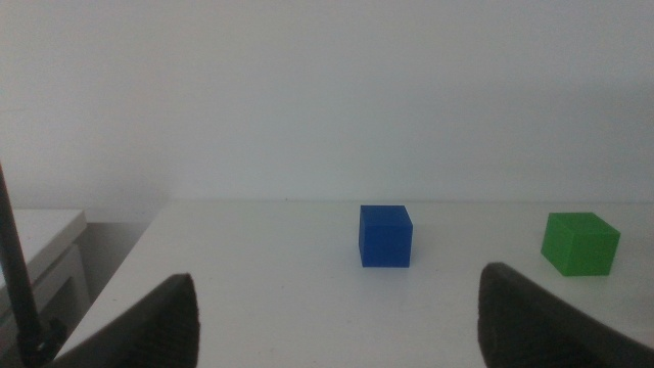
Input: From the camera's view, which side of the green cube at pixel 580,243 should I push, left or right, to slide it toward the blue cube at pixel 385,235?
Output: right
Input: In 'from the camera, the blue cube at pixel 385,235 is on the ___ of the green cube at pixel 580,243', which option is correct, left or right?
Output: left
